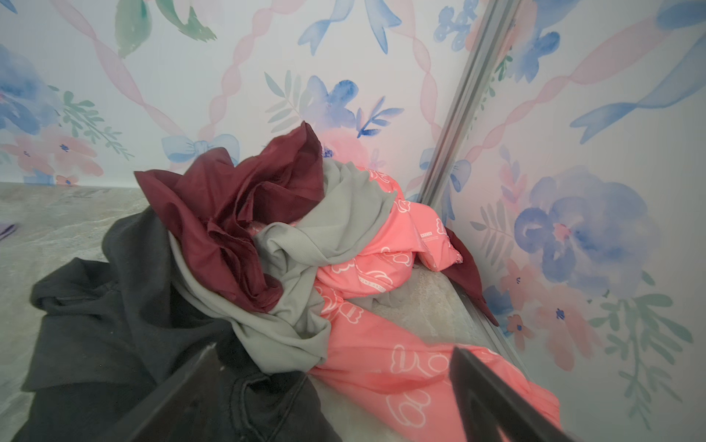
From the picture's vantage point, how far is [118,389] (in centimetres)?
18.4

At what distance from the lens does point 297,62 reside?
0.432 m

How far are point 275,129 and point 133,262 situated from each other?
0.350 meters

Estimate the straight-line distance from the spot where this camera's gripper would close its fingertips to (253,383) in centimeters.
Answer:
14.4

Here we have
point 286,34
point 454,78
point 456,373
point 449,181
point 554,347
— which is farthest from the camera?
point 449,181

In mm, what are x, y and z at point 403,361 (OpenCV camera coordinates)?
(74, 141, 264)

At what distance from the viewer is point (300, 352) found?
22.9 centimetres

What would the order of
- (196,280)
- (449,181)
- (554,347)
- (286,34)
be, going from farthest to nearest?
(449,181) > (286,34) > (554,347) > (196,280)

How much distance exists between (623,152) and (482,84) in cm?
25.3

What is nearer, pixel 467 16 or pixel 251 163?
pixel 251 163

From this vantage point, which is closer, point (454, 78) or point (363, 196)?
point (363, 196)

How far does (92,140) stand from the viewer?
45.9 centimetres

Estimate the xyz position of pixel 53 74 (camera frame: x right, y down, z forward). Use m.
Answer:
(-0.452, -0.222, 0.398)

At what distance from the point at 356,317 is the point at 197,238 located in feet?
0.611

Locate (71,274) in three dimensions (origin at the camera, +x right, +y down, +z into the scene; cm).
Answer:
(-23.7, 4.5, 22.3)

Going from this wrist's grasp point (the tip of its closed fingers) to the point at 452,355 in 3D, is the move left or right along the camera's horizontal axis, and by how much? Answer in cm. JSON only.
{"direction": "right", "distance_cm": 4.6}

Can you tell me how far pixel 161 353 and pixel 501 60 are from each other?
0.586 meters

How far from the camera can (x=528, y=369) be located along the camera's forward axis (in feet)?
1.186

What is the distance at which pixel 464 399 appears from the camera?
0.085m

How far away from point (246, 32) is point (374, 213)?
13.71 inches

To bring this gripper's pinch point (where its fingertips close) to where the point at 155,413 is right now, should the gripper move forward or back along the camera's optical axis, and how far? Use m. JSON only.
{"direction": "back", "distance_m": 0.031}

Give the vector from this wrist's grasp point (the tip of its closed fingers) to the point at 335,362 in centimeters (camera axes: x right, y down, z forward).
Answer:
(0.2, 9.4, 17.4)

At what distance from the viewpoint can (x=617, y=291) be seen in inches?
10.48

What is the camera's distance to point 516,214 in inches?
15.24

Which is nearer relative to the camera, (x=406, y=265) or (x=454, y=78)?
(x=406, y=265)

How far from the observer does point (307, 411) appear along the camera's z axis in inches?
7.48

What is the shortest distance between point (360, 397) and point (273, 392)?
0.094 meters
